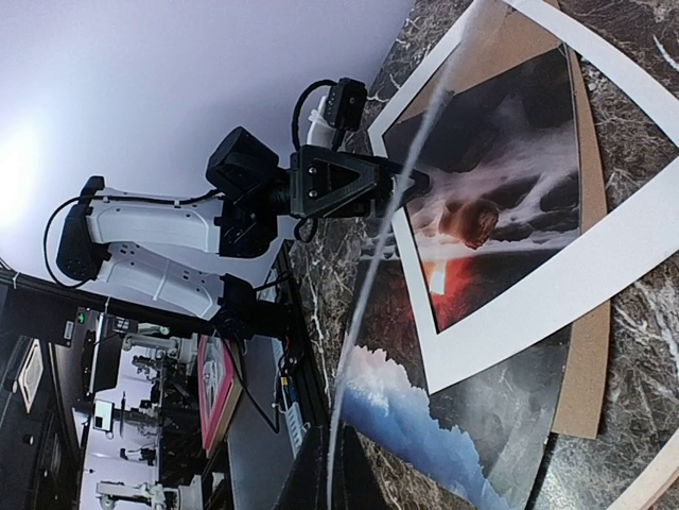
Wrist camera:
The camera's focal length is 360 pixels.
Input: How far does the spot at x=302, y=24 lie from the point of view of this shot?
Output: 21.6 in
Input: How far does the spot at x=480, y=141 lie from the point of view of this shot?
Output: 12.9 in
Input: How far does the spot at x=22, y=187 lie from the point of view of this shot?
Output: 22.1 in
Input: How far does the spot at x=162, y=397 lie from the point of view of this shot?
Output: 124.3 in
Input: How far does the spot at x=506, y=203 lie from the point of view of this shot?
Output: 11.2 in
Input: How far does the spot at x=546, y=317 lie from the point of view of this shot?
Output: 8.9 in
